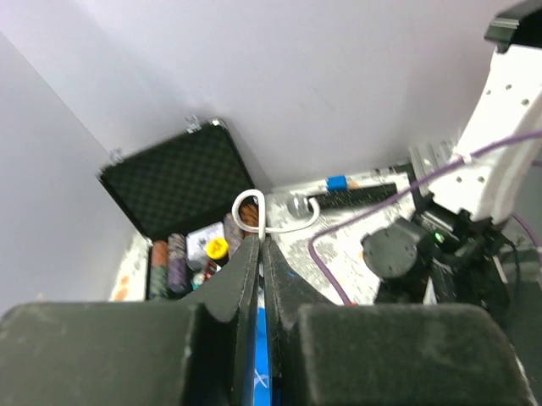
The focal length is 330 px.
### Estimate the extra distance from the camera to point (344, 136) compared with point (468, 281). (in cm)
19.8 cm

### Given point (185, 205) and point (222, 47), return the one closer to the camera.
point (222, 47)

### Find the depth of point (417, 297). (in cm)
39.4 cm

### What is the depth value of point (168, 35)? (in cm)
59.3 cm

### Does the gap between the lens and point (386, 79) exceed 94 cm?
no

